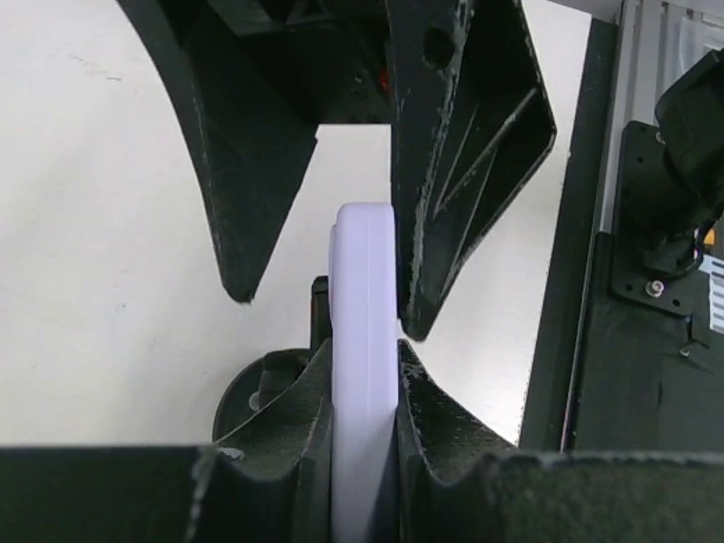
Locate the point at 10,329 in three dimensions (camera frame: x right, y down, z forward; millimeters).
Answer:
(-248, 41, 385)

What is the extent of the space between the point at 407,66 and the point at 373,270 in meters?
0.054

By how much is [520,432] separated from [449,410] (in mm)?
322

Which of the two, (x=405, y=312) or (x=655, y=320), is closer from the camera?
(x=405, y=312)

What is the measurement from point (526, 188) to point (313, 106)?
1.046 feet

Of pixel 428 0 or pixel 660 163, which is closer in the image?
pixel 428 0

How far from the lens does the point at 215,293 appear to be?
1.355ft

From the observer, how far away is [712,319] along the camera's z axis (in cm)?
43.8

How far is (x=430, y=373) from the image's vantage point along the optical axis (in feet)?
1.314

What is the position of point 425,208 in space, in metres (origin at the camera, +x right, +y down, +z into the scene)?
(0.017, -0.017, 0.144)

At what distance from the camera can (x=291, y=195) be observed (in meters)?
0.218

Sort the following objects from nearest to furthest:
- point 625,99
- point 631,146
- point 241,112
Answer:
point 241,112 → point 631,146 → point 625,99

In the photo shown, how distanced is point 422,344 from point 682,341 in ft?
0.690

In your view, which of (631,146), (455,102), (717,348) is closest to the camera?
(455,102)

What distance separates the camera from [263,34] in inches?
7.28

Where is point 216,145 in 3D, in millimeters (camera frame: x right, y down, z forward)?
(-48, -42, 183)

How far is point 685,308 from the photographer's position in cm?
43.5

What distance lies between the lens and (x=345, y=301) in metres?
0.105

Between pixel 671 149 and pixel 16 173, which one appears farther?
pixel 16 173

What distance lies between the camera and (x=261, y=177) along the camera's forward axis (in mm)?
202

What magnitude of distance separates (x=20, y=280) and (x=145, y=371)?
0.393 ft

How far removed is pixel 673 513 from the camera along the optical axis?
0.102 ft

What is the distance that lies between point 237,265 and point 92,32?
0.443 m
